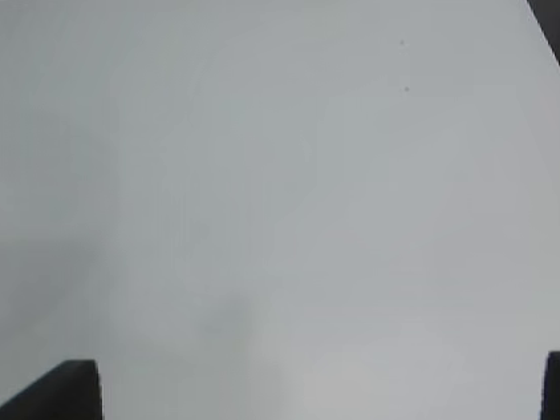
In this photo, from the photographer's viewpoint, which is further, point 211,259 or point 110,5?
point 110,5

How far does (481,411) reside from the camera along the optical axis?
13.70 inches

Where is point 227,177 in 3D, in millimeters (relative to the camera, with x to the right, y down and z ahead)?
(-37, -23, 478)

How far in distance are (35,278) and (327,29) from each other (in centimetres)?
32.1

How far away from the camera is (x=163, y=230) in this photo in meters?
0.448

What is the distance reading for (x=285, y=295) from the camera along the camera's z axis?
40.6cm

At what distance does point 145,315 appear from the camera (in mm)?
403

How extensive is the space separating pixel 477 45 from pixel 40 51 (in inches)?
14.44

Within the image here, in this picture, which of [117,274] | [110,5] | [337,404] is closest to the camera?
[337,404]

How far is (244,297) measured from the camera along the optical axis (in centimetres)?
40.7

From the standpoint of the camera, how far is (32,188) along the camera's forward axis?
1.582 feet

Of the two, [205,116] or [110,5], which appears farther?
[110,5]

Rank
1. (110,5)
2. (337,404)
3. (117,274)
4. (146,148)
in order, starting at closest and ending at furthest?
1. (337,404)
2. (117,274)
3. (146,148)
4. (110,5)

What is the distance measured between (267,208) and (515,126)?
0.634 feet

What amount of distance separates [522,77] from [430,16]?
0.110 metres

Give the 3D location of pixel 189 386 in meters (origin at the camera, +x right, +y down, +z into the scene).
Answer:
(-0.049, 0.096, 0.369)

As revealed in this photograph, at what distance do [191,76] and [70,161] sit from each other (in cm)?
12.3

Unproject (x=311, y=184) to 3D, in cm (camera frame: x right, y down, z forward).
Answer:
(2.2, -1.8, 46.9)

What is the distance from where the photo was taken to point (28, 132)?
52.3 centimetres

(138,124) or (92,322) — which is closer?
(92,322)

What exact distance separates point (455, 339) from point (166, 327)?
0.166 meters

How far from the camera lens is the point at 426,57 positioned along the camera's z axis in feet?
1.828

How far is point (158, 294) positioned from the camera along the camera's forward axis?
16.26 inches
